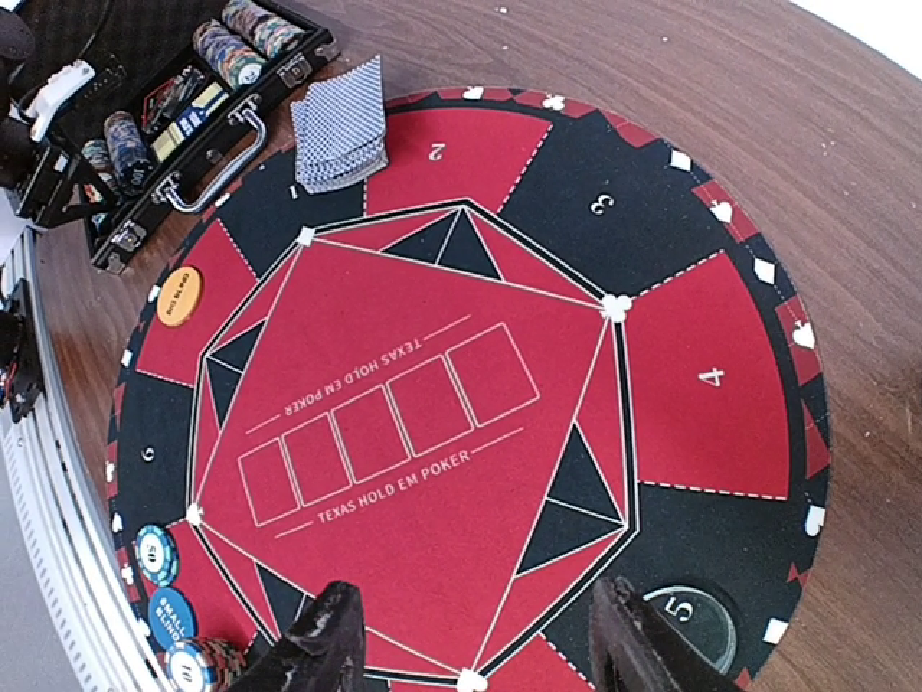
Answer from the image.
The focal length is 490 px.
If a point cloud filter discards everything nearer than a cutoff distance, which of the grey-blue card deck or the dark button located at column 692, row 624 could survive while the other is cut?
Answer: the grey-blue card deck
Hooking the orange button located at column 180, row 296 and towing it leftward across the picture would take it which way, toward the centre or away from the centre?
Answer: away from the centre
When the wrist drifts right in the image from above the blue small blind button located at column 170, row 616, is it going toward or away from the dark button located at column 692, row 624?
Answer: toward
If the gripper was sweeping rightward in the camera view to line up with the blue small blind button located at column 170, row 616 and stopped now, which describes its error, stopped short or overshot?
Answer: overshot
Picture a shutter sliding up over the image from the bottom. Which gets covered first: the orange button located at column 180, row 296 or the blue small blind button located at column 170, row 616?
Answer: the blue small blind button
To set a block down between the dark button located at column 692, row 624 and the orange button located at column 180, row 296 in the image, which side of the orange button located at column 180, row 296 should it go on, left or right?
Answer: right
